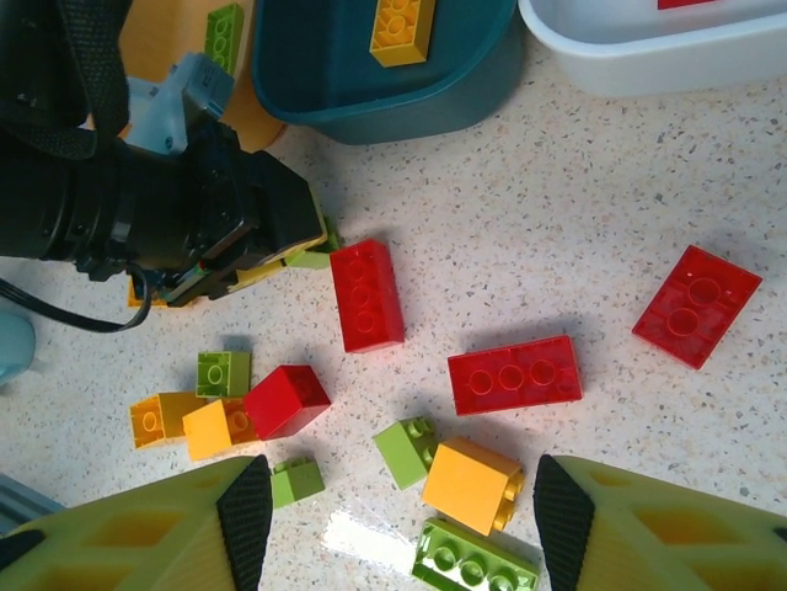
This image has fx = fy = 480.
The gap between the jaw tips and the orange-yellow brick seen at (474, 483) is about 159 millimetres.
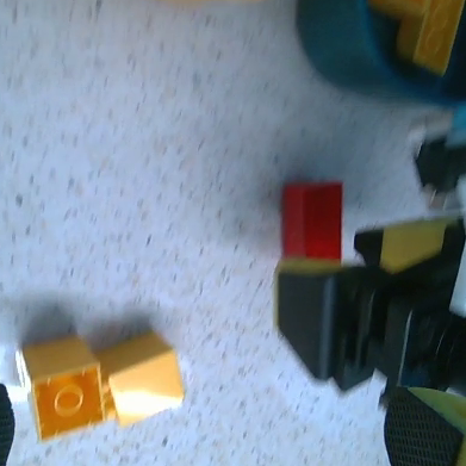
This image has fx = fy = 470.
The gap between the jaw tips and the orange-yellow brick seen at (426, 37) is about 300 millimetres.
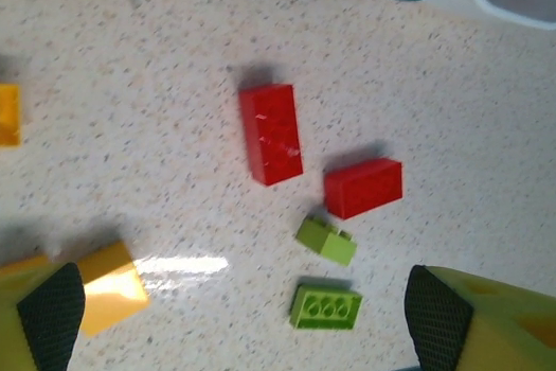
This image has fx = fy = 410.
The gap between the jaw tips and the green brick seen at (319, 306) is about 267 millimetres.
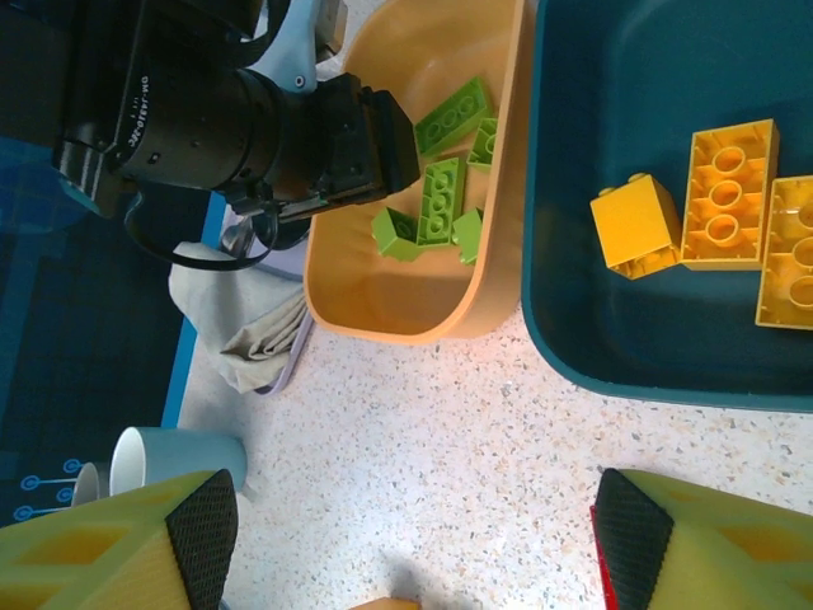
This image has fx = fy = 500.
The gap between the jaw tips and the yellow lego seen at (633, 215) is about 201 millimetres.
